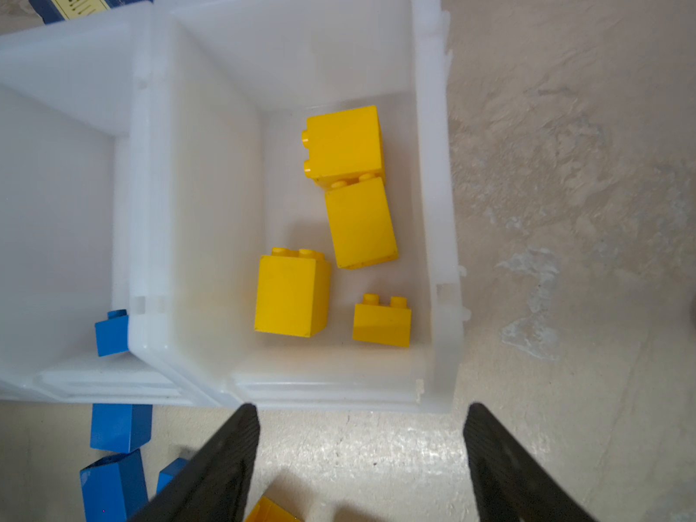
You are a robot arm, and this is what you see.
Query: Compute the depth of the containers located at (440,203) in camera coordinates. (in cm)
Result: 10.0 centimetres, roughly.
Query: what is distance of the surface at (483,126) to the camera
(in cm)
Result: The camera is 17.1 centimetres from the surface at (483,126).
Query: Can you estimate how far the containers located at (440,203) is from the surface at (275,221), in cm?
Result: It's about 12.2 centimetres.
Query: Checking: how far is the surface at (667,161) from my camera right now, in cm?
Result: The depth is 14.8 centimetres.
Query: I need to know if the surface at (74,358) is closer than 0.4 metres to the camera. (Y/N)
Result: Y
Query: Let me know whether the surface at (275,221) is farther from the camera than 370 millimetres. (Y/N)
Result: N
